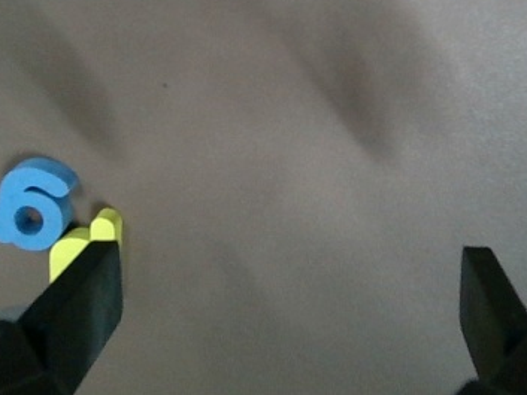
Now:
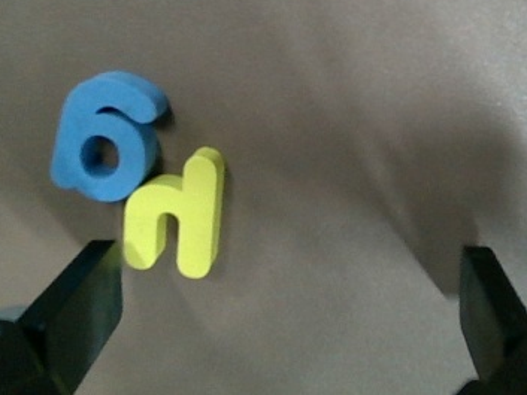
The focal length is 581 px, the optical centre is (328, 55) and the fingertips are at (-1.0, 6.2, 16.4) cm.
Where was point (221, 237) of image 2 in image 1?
[123, 268]
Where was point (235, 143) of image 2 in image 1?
[128, 205]
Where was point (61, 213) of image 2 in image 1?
[3, 259]
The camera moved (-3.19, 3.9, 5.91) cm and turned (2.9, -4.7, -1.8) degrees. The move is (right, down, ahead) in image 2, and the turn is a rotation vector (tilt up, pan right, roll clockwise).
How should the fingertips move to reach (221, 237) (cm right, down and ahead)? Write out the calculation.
Same point in image 1: (123, 268)
Lens distortion: small
Without the rotation = (123, 268) rotated by (-2.9, 4.7, 1.8) degrees = (165, 290)
Shift in x = 165 − 221 = -56 px
Pixels from centre = 165 − 328 = -163 px
Depth = (focal length × move right − pixels from centre × move ahead) / shift = (581 × (-3.19) − (-163) × 5.91) / (-56) = (-1853.39 − (-963.33)) / (-56) = -890.06 / (-56) = 15.9 cm
Right of the camera = (x − centre x) × depth / focal length = (221 − 328) × 15.9 / 581 = -2.9 cm
Down from the camera = (y − centre y) × depth / focal length = (237 − 55) × 15.9 / 581 = 5.0 cm
From the fingertips = (right, down, depth) − fingertips = (-2.9, 5.0, 15.9) − (-1.0, 6.2, 16.4) = (-1.9, -1.2, -0.5) cm
Would the fingertips close on that exact spot? maybe
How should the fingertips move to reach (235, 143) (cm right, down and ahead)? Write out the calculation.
Same point in image 1: (128, 205)
Lens distortion: small
Without the rotation = (128, 205) rotated by (-2.9, 4.7, 1.8) degrees = (173, 227)
Shift in y = 227 − 143 = 84 px
Pixels from centre = 227 − 55 = 172 px
Depth = (focal length × move down − pixels from centre × move ahead) / shift = (581 × 3.9 − 172 × 5.91) / 84 = (2265.9 − 1016.52) / 84 = 1249.38 / 84 = 14.9 cm
Right of the camera = (x − centre x) × depth / focal length = (235 − 328) × 14.9 / 581 = -2.4 cm
Down from the camera = (y − centre y) × depth / focal length = (143 − 55) × 14.9 / 581 = 2.3 cm
From the fingertips = (right, down, depth) − fingertips = (-2.4, 2.3, 14.9) − (-1.0, 6.2, 16.4) = (-1.4, -3.9, -1.5) cm
Would the fingertips close on that exact spot? no
